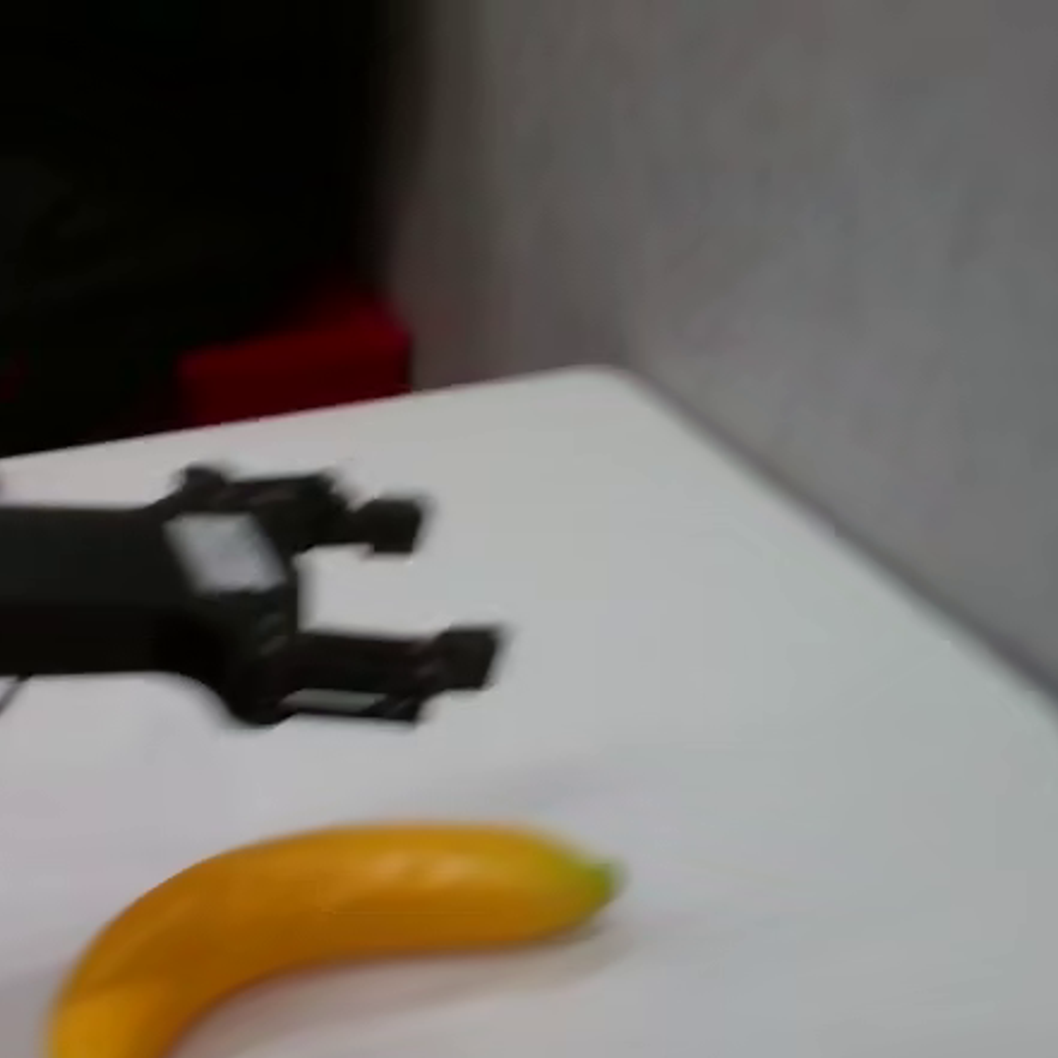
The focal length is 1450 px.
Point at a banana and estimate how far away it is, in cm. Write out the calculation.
Position in the image: (310, 924)
Opposite edges: (48, 1056), (528, 830)
Span in pixels = √((528 − 48)² + (1056 − 830)²) = 531 px
Actual span ≈ 16.8 cm
Depth = focal length × actual span ÷ span in pixels = 1450 × 16.8 ÷ 531 = 45.9 cm
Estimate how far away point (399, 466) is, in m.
0.80
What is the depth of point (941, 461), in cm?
67.2
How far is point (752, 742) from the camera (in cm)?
60.6
